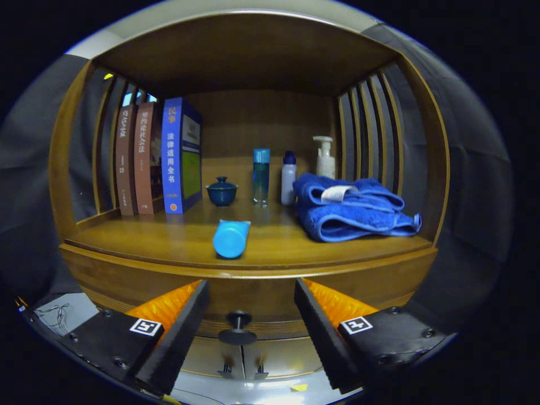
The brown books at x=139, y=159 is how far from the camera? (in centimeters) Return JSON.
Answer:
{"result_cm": 28.1}
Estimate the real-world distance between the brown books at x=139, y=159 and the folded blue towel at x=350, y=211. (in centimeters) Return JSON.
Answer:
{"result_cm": 37.1}
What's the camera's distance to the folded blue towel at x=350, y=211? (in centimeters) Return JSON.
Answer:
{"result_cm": 20.9}
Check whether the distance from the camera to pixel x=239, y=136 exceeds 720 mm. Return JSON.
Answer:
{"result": false}
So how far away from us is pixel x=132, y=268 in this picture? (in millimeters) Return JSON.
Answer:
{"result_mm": 131}
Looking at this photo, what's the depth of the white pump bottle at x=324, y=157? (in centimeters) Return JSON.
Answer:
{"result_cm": 40.2}
